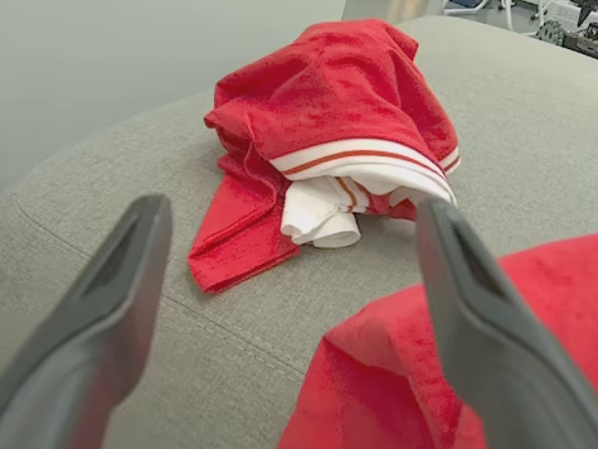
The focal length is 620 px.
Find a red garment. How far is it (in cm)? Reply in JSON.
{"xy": [325, 116], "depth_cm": 36.1}
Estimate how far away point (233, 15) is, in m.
1.03
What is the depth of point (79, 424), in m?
0.07
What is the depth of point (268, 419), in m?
0.31
